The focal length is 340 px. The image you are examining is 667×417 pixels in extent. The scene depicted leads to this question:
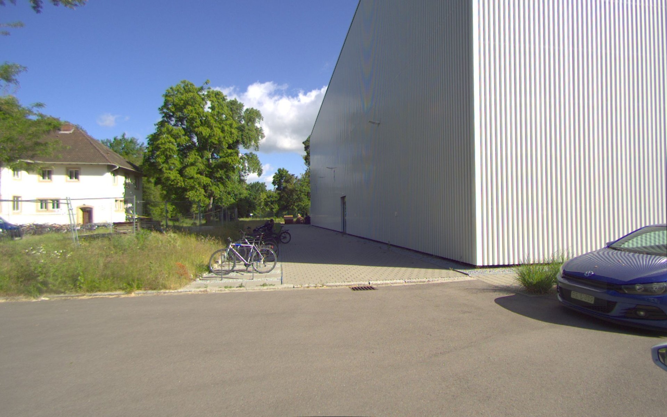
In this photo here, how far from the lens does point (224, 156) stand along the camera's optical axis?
42.9m

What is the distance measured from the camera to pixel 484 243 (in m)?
9.03

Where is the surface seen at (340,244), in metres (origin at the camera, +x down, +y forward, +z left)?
(1.56, 16.61, -0.25)

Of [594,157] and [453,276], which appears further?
[594,157]

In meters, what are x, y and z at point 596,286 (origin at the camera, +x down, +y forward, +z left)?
(0.98, 4.64, -3.53)

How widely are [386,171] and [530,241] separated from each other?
7.95m

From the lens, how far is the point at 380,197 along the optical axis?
17.1 meters

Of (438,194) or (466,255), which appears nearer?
(466,255)

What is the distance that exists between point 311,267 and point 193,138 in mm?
43739

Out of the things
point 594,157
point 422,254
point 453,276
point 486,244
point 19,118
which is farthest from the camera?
point 19,118

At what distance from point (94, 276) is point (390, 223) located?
11382mm

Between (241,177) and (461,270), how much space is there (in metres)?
60.3

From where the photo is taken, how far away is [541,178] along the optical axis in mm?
9348

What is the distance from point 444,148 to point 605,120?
447 cm

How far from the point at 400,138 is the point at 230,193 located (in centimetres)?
5060

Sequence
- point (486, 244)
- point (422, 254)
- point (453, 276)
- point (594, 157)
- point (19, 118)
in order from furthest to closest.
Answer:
1. point (19, 118)
2. point (422, 254)
3. point (594, 157)
4. point (486, 244)
5. point (453, 276)

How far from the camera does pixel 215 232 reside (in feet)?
50.1

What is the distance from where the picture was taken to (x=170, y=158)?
134ft

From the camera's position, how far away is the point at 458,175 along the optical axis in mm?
9702

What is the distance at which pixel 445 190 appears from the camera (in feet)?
34.2

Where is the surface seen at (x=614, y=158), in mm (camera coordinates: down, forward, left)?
(-1441, 9739, -7937)

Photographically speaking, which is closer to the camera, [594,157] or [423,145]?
[594,157]

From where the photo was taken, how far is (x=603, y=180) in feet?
31.9
